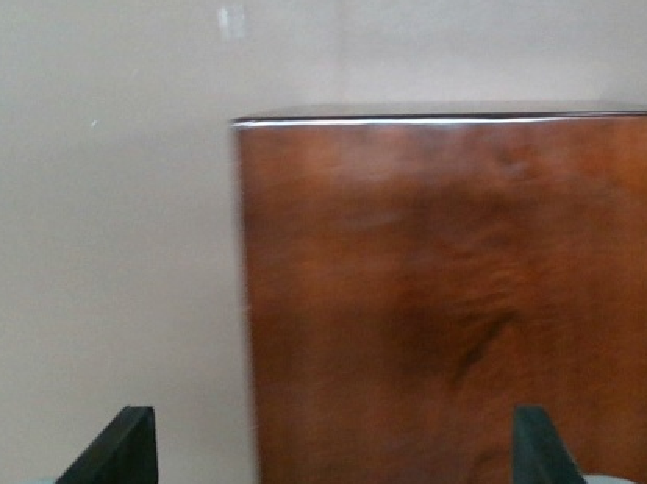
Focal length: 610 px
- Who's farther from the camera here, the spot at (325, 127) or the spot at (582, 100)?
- It's the spot at (582, 100).
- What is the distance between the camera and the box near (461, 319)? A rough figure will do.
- About 14 in from the camera.
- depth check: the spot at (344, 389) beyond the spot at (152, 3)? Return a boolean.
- False
